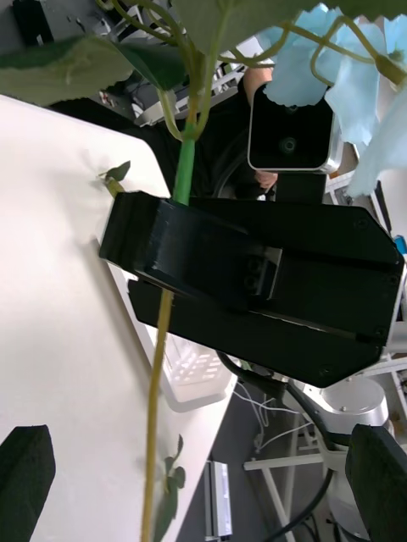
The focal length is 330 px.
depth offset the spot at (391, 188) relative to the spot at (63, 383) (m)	4.450
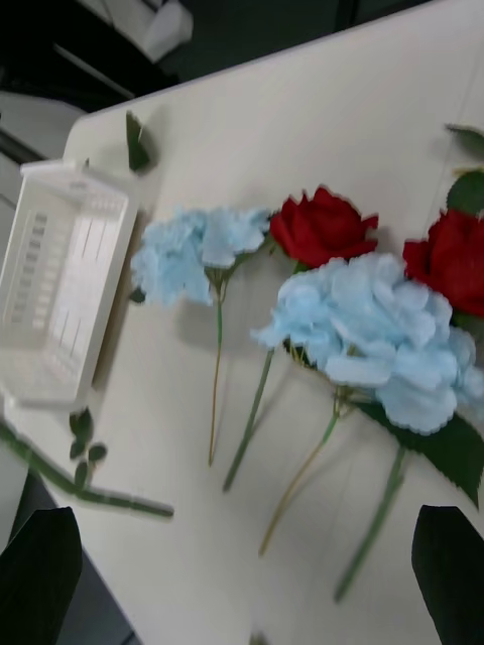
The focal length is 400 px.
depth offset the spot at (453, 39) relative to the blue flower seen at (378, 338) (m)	0.076
